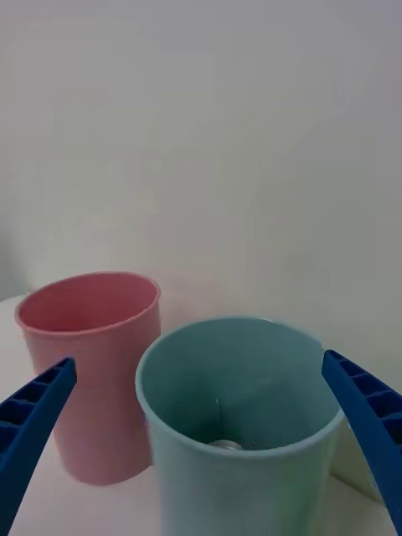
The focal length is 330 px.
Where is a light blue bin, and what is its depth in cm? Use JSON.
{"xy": [239, 419], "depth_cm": 37.8}
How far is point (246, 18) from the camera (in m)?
0.323
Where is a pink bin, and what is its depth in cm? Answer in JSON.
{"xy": [90, 373], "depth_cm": 34.4}
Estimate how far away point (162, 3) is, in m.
0.375
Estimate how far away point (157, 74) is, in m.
0.410
